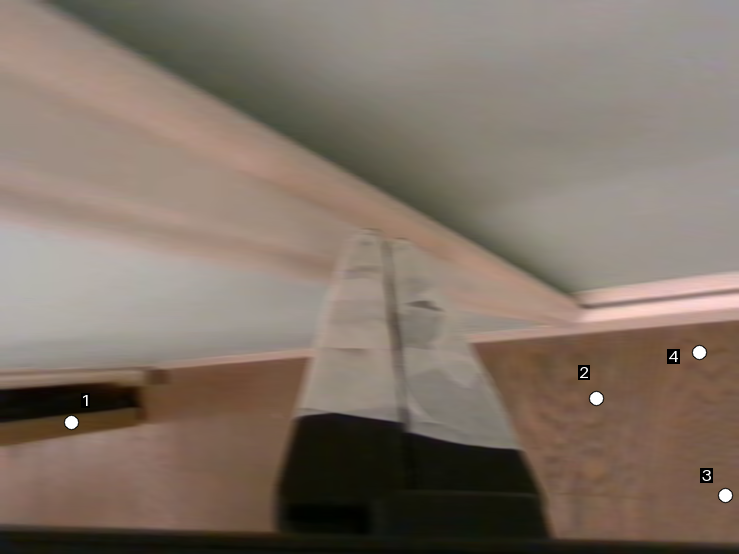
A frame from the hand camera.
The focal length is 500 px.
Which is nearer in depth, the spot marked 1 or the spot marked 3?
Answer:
the spot marked 3
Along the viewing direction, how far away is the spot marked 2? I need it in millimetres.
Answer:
747 millimetres
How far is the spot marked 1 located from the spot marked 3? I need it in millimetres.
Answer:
1148 millimetres
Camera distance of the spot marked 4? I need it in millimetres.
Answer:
704 millimetres
